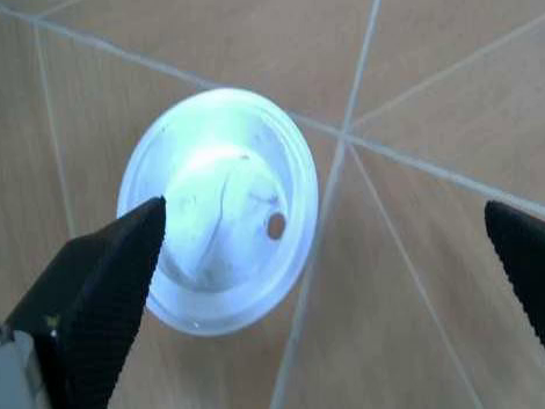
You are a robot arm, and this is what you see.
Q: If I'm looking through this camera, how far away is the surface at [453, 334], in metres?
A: Depth: 0.177 m.
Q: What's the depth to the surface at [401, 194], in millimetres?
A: Its depth is about 202 mm.
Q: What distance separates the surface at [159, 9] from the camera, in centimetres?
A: The depth is 25.3 cm.
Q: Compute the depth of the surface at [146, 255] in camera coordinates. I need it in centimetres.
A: It's about 10.8 cm away.
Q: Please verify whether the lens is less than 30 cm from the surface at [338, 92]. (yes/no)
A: Yes
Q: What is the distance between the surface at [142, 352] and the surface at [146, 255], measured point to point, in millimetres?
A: Roughly 90 mm in a straight line.
